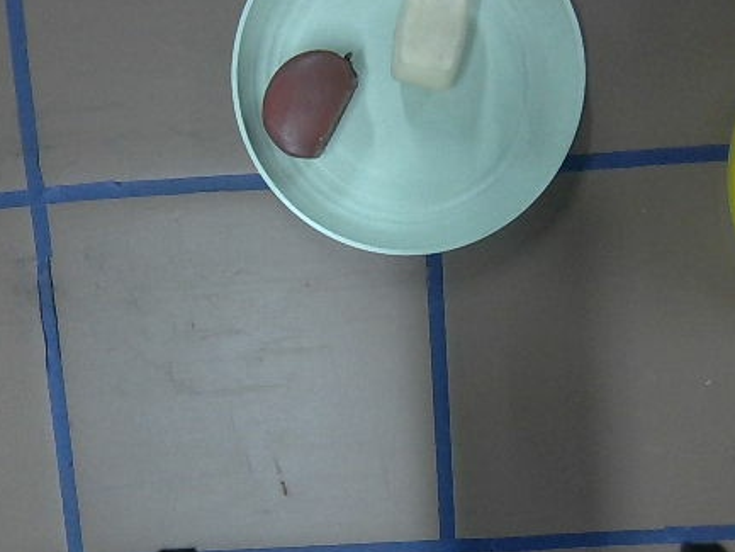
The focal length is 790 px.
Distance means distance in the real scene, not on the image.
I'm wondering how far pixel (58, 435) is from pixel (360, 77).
0.292m
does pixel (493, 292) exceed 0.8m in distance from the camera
No
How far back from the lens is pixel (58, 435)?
0.499m
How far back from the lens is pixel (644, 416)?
0.487m
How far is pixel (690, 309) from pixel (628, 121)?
0.120m
